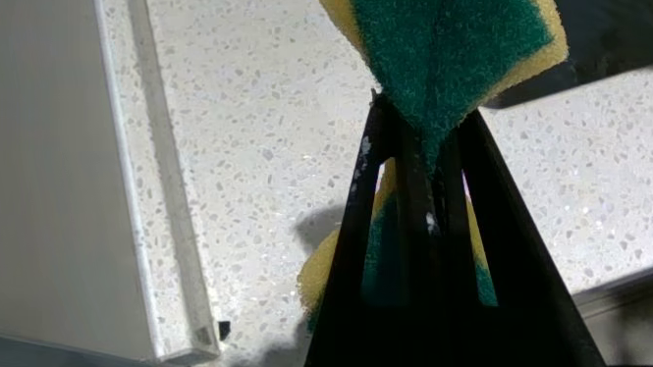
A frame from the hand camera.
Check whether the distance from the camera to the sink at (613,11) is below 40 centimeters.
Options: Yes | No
No
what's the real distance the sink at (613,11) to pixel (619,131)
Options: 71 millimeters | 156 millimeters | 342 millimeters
342 millimeters
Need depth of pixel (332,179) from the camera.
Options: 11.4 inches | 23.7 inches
11.4 inches
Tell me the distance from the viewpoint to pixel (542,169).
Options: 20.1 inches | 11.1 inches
11.1 inches
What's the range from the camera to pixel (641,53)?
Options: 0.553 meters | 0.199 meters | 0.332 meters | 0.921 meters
0.553 meters
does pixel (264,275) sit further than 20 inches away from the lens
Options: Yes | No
No
